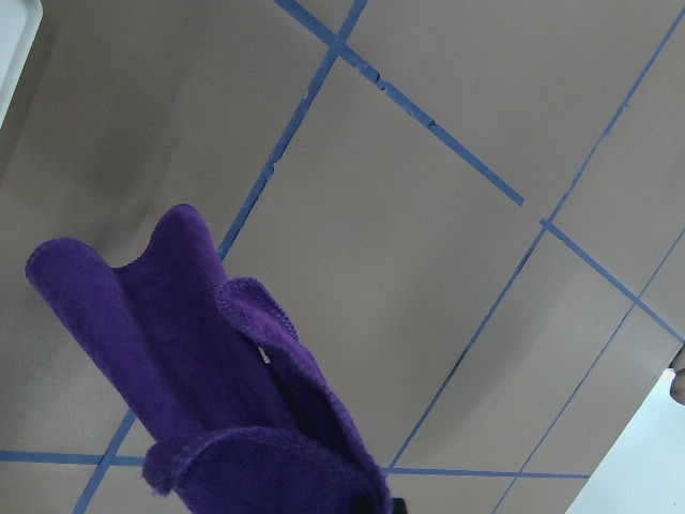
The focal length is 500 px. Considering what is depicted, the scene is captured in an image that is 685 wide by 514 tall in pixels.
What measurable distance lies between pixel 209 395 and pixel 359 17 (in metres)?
0.300

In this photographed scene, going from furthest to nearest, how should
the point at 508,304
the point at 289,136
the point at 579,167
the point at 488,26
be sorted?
the point at 508,304, the point at 579,167, the point at 488,26, the point at 289,136

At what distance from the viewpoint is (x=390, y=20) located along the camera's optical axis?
400mm

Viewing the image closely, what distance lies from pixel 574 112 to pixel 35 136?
1.781 ft

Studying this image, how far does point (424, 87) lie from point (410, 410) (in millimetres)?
414

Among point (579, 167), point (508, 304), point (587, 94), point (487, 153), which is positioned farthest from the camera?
point (508, 304)

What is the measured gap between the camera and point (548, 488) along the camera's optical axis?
3.603 ft

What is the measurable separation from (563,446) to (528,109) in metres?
0.789

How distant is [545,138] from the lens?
0.571 m

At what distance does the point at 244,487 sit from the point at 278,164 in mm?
264

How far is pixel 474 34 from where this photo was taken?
0.452 m

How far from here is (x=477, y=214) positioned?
56.4 centimetres

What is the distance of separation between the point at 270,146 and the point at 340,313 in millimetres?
197

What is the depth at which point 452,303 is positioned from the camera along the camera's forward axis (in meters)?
0.609

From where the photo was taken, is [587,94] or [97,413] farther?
[587,94]

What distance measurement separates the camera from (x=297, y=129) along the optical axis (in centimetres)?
39.7

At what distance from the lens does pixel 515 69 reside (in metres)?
0.498

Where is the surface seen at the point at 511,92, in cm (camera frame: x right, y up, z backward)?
(17.2, 17.1, -50.9)

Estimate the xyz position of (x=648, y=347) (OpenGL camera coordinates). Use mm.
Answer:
(656, -188, -1069)

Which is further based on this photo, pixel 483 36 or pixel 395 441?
pixel 395 441

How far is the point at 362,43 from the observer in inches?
15.56

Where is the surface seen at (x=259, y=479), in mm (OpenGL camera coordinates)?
(-33, -86, -196)

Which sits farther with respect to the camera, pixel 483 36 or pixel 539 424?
pixel 539 424
